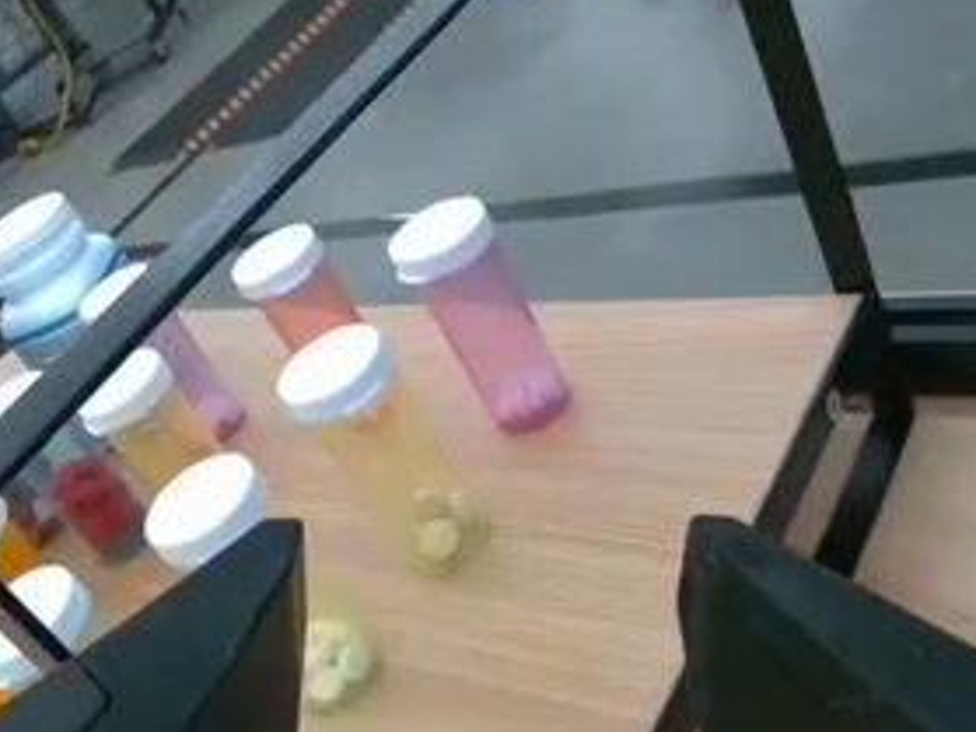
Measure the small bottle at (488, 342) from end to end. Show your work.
Real size ≈ 6.2 cm
Endpoints: (428, 211), (528, 427)
Apparent size = √((528 - 428)² + (427 - 211)²) = 238 px
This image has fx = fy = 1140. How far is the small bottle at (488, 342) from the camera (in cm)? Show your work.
Depth = focal length · real size / apparent size = 1140 · 6.2 / 238 = 29.7 cm
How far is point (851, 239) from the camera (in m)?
0.274
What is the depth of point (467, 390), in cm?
31.2
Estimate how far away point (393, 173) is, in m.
2.907
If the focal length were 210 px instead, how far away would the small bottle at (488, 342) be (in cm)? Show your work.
Depth = focal length · real size / apparent size = 210 · 6.2 / 238 = 5.5 cm
